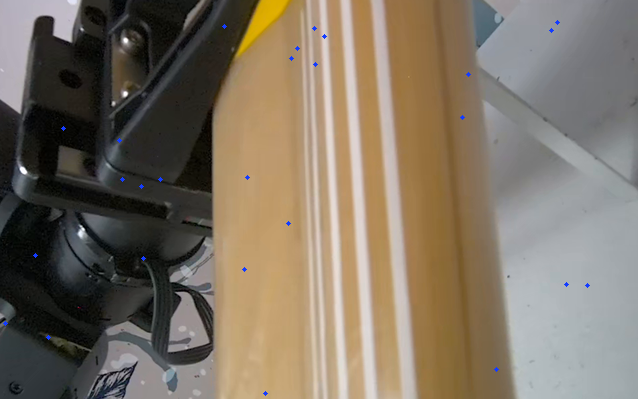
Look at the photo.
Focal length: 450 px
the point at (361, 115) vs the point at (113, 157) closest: The point at (361, 115)
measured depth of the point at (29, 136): 14.1 cm
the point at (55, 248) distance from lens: 20.9 cm
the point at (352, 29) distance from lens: 6.9 cm
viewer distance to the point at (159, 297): 19.3 cm
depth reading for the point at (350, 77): 6.7 cm
